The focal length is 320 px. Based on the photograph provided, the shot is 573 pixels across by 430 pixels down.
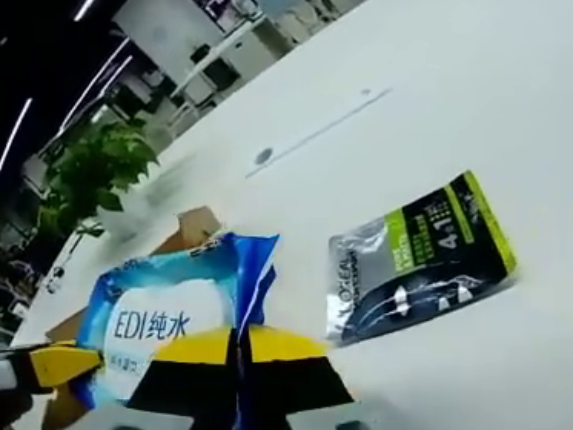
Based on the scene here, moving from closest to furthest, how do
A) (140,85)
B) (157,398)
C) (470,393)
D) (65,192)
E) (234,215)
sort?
(157,398), (470,393), (234,215), (65,192), (140,85)

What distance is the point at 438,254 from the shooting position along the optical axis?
24.4 cm

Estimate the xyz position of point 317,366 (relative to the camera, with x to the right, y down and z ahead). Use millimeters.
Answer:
(10, 44, 87)

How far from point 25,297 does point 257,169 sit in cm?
546.0

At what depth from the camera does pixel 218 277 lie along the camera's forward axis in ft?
0.496

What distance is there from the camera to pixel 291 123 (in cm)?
59.9

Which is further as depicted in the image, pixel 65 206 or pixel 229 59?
pixel 229 59

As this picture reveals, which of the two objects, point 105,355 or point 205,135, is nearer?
point 105,355

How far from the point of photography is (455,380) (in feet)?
0.574

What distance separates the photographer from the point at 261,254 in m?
0.132

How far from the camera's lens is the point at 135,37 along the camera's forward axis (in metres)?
4.538

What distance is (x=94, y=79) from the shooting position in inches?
185.81

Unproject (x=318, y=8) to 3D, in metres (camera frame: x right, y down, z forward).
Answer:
(0.352, -1.826, 2.477)

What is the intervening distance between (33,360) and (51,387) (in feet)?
0.076

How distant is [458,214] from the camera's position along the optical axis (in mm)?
254

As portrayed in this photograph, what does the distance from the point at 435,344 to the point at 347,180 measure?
230 millimetres

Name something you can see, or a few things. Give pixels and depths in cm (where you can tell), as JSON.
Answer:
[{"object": "wipes pack", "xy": [169, 312], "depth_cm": 16.3}, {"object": "desk", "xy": [543, 68]}, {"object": "black-and-green pouch", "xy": [421, 261], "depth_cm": 25.1}, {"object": "box", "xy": [189, 231], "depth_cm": 35.6}]

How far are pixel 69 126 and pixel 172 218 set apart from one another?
572.9 cm
